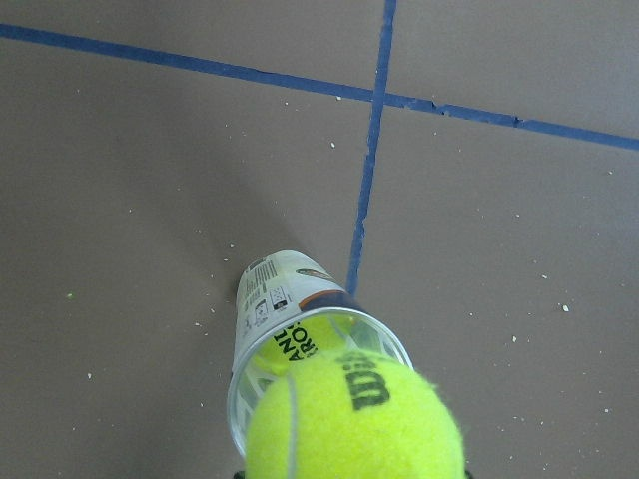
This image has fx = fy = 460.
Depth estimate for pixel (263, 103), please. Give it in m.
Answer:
Approximately 0.368 meters.
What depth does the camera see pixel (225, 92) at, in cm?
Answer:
That's 36.3 centimeters.
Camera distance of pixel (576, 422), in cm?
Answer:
Roughly 44.9 centimeters from the viewpoint.
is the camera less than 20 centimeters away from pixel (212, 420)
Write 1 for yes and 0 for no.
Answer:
0
